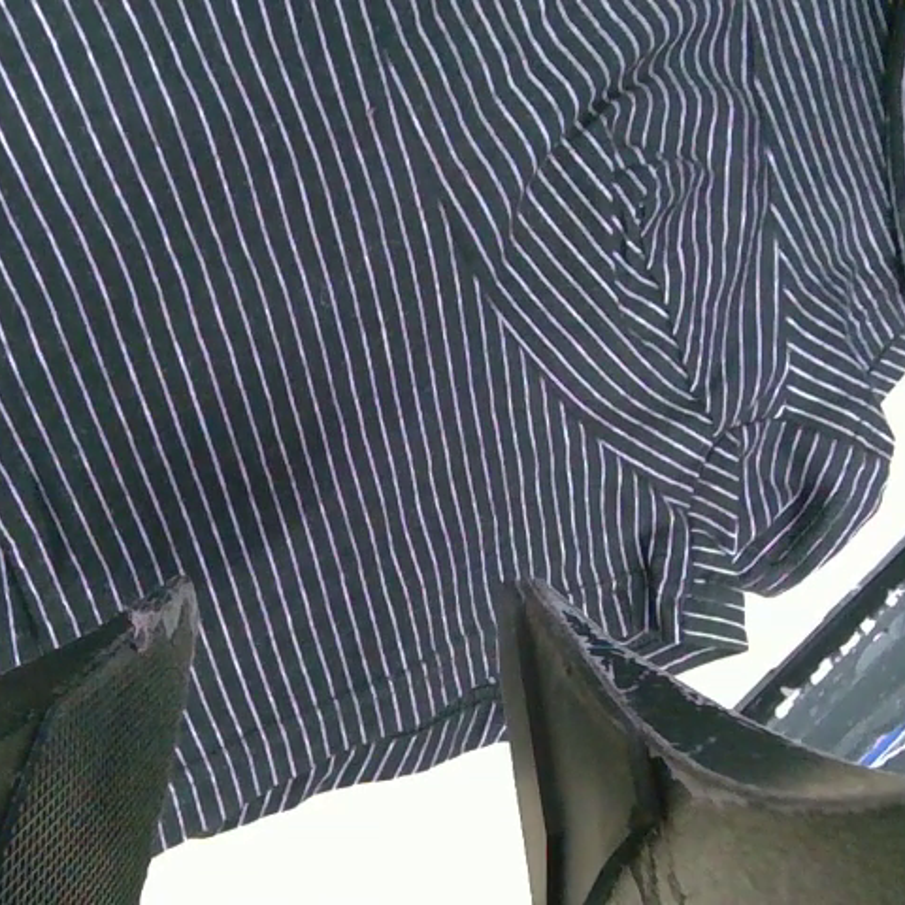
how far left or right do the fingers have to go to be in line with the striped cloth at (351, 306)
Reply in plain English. My estimate is 0.004m left.
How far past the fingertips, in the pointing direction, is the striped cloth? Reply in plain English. 0.066m from the fingertips.
